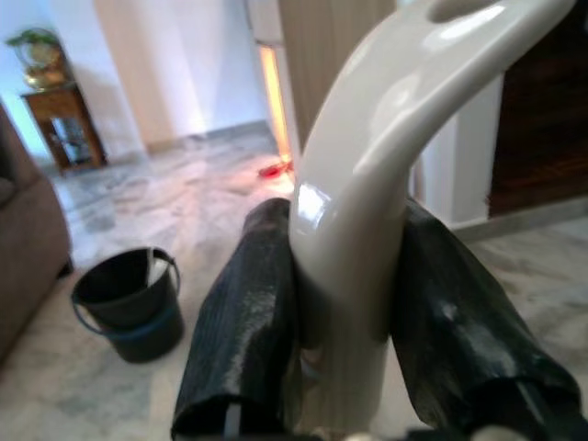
Estimate depth: the surface at (379, 339). A rough figure will do. Don't use digits.
Answer: seventy-eight millimetres
Find the distance between the surface at (350, 378) and the camera. A rough figure will do. Don't use digits.
Answer: eighty-three millimetres
Range to the surface at (365, 327)? A rough figure will do. Don't use digits.
Answer: seventy-two millimetres
How far into the scene is the surface at (106, 333), counting from the camera? A rough figure will do. Don't use digits.
Answer: nine hundred ninety-nine millimetres
How far away from the viewer does the surface at (316, 284) sit? A rough figure will do. Don't use digits.
Answer: sixty-nine millimetres
Can you tell how far the surface at (366, 232) is from the camera? A rough figure will do. Don't use digits.
Answer: sixty millimetres
For this image, determine the depth of the surface at (348, 322). A rough figure will do. Don't use digits.
Answer: seventy-one millimetres
